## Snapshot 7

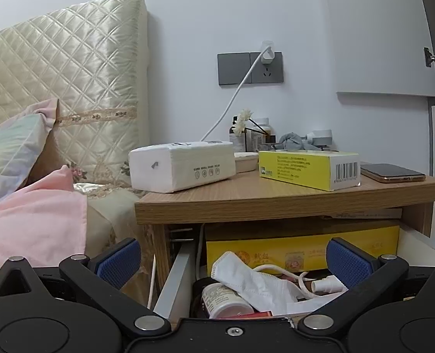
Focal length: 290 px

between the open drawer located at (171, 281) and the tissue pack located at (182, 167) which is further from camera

the tissue pack

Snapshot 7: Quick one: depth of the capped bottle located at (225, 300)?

about 27.5 centimeters

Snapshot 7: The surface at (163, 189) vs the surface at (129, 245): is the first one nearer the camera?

nope

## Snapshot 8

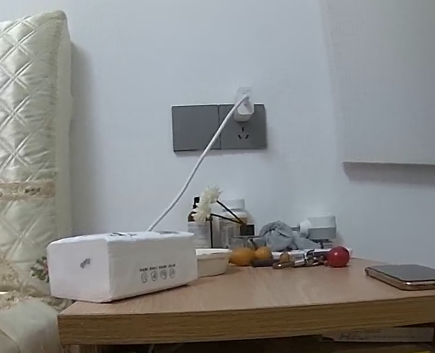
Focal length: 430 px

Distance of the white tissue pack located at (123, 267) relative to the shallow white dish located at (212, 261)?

about 18.5 centimeters

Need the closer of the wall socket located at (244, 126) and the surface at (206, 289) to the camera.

the surface at (206, 289)

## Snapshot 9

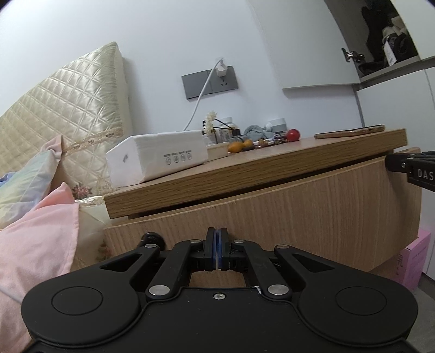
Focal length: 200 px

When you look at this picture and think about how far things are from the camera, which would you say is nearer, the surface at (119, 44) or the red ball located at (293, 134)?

the red ball located at (293, 134)

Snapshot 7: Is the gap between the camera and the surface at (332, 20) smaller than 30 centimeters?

nope

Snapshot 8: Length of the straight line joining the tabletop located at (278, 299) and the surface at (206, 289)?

about 8.9 centimeters

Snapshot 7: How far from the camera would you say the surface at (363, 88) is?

about 67.4 centimeters

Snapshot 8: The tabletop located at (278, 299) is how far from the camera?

about 34.4 centimeters

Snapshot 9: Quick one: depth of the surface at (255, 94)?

about 60.2 centimeters

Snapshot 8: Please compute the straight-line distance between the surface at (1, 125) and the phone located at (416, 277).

about 62.3 centimeters

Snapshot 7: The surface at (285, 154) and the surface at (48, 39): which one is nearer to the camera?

the surface at (285, 154)

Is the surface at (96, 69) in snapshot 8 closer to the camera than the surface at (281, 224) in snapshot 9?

nope

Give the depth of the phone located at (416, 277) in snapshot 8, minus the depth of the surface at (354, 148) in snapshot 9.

17.7 centimeters

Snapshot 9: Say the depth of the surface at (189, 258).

about 9.5 centimeters

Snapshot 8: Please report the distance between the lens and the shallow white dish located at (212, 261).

about 52.3 centimeters

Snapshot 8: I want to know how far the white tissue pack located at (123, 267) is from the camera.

about 35.5 centimeters

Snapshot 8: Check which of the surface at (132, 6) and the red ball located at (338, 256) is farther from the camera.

the surface at (132, 6)

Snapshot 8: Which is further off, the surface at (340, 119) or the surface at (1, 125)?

the surface at (340, 119)

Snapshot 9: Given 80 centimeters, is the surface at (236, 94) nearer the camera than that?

yep

